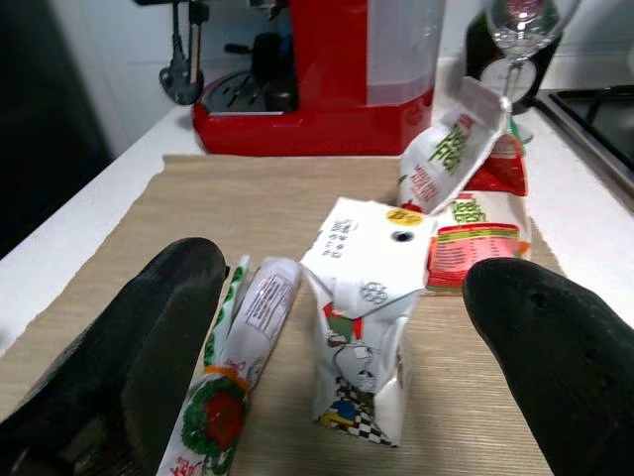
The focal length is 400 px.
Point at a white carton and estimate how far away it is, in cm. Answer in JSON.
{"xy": [364, 263], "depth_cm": 12.6}
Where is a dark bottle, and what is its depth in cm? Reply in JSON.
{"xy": [487, 64], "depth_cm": 43.7}
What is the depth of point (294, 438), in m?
0.177
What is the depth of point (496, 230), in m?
0.215
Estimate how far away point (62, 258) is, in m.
0.294
